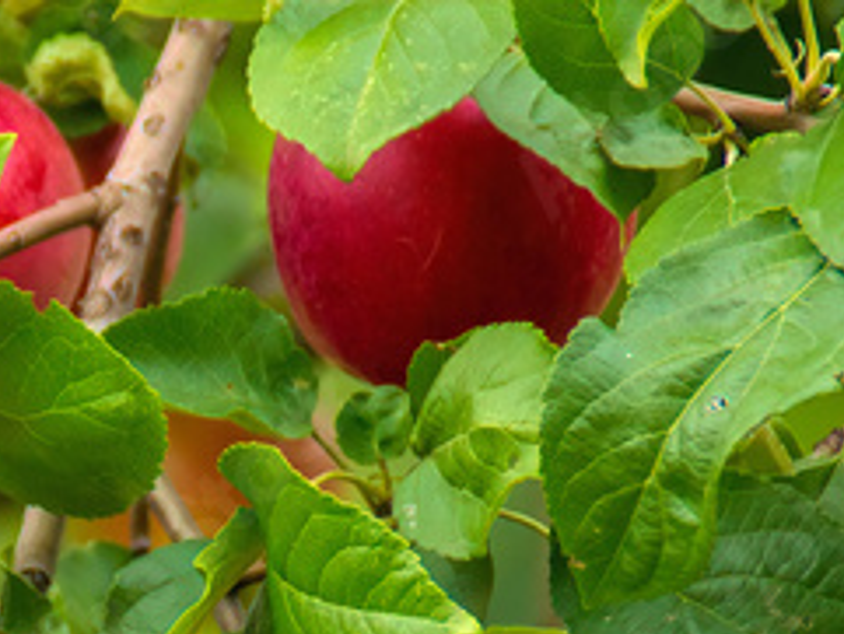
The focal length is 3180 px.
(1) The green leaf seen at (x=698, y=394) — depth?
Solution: 23 in
